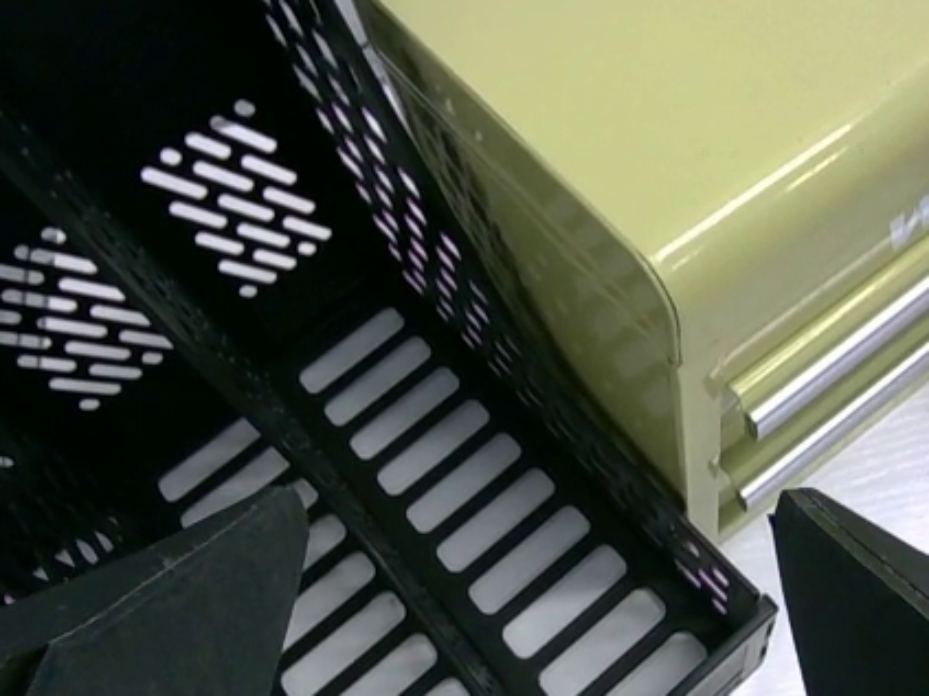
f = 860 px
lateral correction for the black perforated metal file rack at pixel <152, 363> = Left 17.6 centimeters
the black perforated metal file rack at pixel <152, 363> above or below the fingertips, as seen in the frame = Above
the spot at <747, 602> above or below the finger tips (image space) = Below
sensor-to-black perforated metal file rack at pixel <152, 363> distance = 37.1 centimeters
